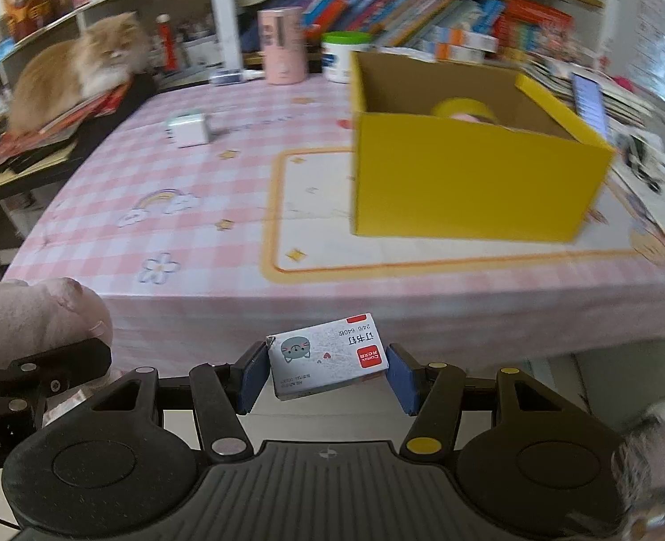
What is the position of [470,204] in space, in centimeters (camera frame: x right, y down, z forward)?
(11.5, -5.5, 25.8)

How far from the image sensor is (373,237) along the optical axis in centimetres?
29.4

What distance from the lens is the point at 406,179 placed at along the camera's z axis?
244 mm

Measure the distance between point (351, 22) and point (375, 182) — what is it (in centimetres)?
61.8

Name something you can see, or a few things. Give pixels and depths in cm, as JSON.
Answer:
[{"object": "fluffy ginger cat", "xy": [80, 68], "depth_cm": 45.4}, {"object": "pink-and-white checked tabletop", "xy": [168, 184], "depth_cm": 36.2}, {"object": "open yellow cardboard box", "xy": [467, 175], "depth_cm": 23.6}, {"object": "small white cube-shaped charger", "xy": [189, 129], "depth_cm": 40.0}]

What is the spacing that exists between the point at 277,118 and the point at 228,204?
8.46 inches

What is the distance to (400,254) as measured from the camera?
0.281 meters

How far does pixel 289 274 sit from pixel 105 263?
195 millimetres

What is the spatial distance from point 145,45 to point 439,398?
820mm

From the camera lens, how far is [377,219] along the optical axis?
0.911ft

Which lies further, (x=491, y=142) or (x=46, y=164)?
(x=46, y=164)

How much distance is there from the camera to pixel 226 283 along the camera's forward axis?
26.3 cm

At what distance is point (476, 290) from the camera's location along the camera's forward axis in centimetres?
25.7

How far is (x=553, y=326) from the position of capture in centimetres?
30.7

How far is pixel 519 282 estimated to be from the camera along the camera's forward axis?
260mm

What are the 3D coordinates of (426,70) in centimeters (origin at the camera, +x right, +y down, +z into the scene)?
(11.9, -24.9, 35.2)

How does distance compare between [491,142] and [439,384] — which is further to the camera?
[491,142]

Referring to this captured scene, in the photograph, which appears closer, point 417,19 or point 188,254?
point 188,254
